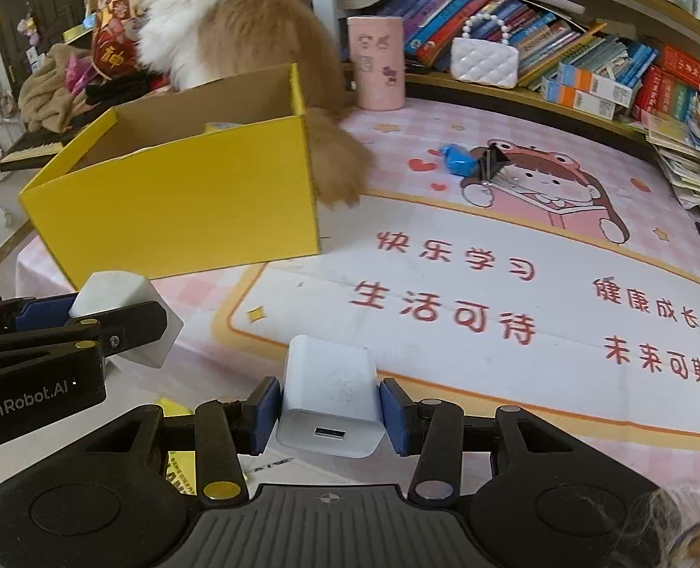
Point (241, 270) — depth? Don't use digits.
Twenty-eight centimetres.
Would you say point (414, 29) sits under 88 centimetres away from the camera?
Yes.
Could you estimate how far point (582, 339) is from the camera? Don't use digits.
Twenty-three centimetres.
